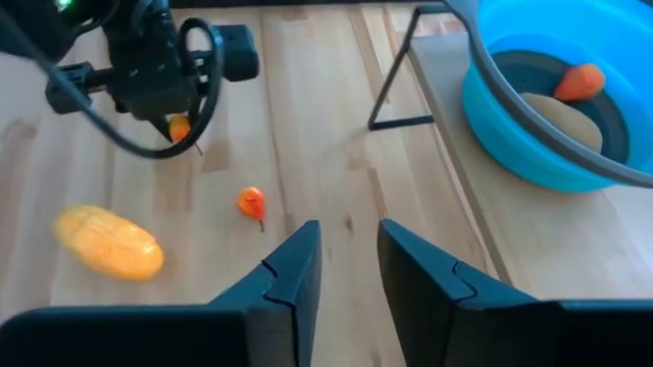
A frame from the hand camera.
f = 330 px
**Question:** Is pixel 408,321 nearer the camera than pixel 176,194, or is it the reverse?
**Answer:** pixel 408,321

**Question:** Is pixel 35,223 nearer the camera than pixel 611,285, or is it the reverse?
**Answer:** pixel 611,285

**Question:** Is pixel 375,305 nearer the camera than pixel 476,68, or is it the reverse?
**Answer:** pixel 476,68

**Question:** Report the depth value at pixel 371,352. Report lengths in m. Round it.
**Answer:** 0.33 metres

**Question:** How far is pixel 611,285 away from pixel 176,194, in m? Round it.
**Answer:** 0.40 metres

